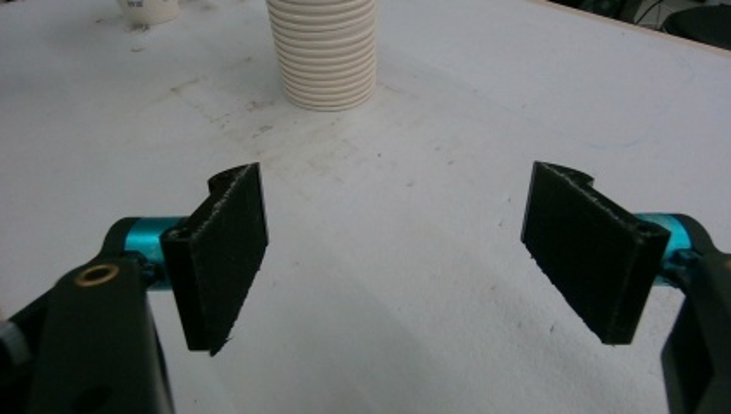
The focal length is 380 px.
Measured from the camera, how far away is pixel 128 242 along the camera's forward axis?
0.08 m

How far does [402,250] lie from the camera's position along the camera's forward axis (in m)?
0.19

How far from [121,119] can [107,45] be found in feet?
0.45

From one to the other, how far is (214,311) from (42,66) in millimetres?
380

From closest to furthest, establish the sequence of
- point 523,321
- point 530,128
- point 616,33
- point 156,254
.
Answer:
point 156,254 < point 523,321 < point 530,128 < point 616,33

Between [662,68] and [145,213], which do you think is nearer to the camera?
[145,213]

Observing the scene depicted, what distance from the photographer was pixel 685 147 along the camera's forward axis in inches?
9.36

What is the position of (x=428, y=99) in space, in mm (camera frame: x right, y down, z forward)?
(47, -80, 279)

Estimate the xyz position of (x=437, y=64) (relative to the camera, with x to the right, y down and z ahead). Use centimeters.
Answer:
(6.1, -11.9, 31.5)

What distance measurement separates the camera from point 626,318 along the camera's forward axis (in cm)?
7.5

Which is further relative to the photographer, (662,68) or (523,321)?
(662,68)

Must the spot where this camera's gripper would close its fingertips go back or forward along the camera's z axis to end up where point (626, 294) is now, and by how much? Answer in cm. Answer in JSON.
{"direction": "back", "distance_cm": 3.9}

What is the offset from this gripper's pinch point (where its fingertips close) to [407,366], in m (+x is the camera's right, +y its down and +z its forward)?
(0.008, 0.057, 0.037)

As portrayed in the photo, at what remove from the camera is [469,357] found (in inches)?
5.96

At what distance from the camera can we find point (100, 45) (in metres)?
0.35

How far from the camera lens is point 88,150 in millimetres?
245

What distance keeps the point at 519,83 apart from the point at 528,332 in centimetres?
20.7

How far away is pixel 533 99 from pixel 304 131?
6.72 inches

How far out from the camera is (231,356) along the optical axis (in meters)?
0.15

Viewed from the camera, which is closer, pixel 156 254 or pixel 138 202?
pixel 156 254

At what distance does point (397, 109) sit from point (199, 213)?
0.694 feet

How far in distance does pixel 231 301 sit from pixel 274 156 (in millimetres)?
163

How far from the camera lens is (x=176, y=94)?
11.44 inches

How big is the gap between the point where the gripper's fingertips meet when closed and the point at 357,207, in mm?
95

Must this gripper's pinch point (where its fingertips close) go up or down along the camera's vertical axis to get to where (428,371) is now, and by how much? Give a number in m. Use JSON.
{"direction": "down", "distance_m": 0.059}

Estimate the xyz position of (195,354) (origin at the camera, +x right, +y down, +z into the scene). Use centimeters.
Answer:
(-7.0, 6.1, 15.4)

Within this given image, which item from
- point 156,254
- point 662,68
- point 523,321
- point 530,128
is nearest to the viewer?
point 156,254
